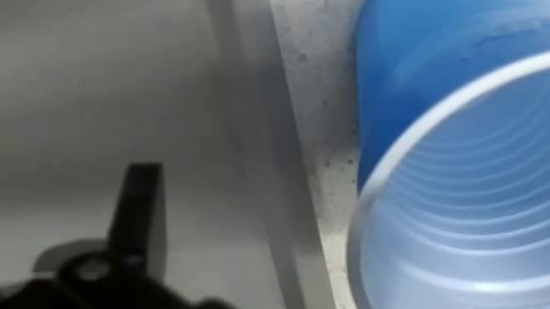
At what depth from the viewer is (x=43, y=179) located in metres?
0.283

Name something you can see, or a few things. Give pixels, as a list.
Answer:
- blue plastic cup (442,26)

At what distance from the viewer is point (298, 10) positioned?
25.9cm

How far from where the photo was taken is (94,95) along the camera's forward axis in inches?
10.53

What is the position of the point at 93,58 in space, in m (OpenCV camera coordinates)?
(-0.063, -0.033, 0.260)

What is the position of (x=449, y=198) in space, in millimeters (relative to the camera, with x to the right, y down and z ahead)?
(51, 13, 234)

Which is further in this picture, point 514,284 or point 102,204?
point 102,204

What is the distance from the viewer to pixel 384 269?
7.54 inches

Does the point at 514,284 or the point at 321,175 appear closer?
the point at 514,284

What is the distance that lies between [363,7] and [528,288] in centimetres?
10.3

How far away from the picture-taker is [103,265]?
0.112 m

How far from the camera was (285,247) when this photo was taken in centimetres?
29.5

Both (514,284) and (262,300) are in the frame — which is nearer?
(514,284)

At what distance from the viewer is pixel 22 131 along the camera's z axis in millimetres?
273

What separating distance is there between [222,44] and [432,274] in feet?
0.342

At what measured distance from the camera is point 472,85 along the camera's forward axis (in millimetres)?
141

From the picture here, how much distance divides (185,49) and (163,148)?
4.0cm
